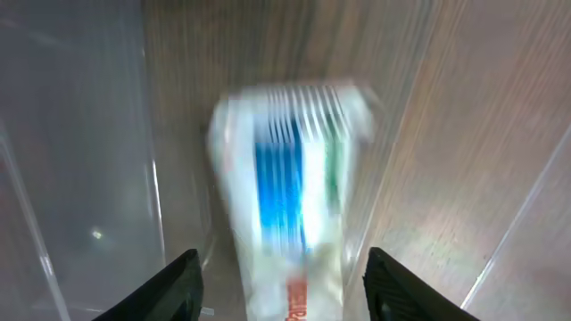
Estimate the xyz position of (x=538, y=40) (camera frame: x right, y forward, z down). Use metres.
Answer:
(0.103, 0.117, -0.049)

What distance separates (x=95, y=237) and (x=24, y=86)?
87 mm

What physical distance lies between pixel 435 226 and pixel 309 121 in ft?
0.32

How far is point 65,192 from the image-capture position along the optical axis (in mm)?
152

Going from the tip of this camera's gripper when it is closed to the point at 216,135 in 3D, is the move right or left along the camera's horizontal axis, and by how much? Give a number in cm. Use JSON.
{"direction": "left", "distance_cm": 3.2}

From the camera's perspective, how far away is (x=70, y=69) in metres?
0.12

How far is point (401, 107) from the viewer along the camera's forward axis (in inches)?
5.11

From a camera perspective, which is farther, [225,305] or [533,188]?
[225,305]

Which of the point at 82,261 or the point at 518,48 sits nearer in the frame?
the point at 518,48

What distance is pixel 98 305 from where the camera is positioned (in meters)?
0.19

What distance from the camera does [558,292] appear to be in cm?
18.8

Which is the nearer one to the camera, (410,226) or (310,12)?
(310,12)

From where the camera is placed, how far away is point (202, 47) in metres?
0.12

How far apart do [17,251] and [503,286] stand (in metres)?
0.30

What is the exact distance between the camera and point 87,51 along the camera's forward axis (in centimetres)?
11.9

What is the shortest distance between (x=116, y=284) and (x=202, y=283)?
4.91 inches

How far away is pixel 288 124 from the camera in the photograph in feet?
0.43

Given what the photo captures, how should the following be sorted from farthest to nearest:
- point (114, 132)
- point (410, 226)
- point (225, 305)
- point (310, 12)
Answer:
point (225, 305)
point (410, 226)
point (114, 132)
point (310, 12)

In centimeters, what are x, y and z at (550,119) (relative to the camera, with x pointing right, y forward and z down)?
(12.3, 13.3, -1.9)

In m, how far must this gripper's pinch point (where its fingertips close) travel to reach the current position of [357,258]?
0.09

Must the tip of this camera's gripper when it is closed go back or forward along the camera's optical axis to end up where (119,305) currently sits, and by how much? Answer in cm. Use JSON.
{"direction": "back", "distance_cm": 3.4}

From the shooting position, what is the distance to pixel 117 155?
141 millimetres

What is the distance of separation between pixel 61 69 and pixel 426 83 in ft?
0.52

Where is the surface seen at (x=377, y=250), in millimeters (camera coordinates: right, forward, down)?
(29, 91, 28)

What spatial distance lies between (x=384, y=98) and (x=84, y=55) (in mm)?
129

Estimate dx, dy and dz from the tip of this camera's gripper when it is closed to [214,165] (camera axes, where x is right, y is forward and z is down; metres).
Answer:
(-0.035, 0.048, -0.032)

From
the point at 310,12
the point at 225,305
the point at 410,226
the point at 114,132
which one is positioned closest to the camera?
the point at 310,12
